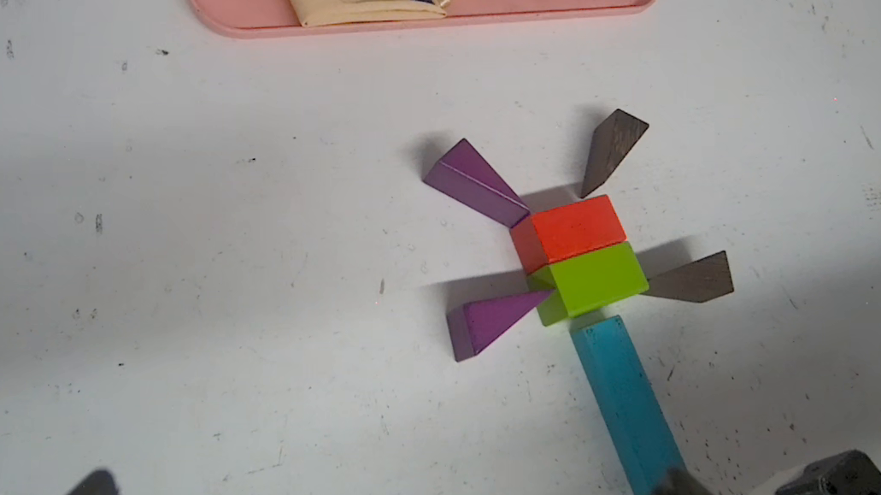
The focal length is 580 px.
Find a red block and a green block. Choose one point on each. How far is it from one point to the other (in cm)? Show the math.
Red block: pixel (583, 227), depth ≈ 35.2 cm
Green block: pixel (600, 277), depth ≈ 34.1 cm
Offset in the image plane ≈ 2.7 cm
Depth offset = 35.2 - 34.1 = 1.1 cm
Straight-line distance = √(offset in the image plane² + depth offset²) = √(2.7² + 1.1²) = 2.9 cm
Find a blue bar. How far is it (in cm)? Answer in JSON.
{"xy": [645, 444], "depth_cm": 32.2}
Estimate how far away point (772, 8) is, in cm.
53.5
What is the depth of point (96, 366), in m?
0.284
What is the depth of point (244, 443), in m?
0.286
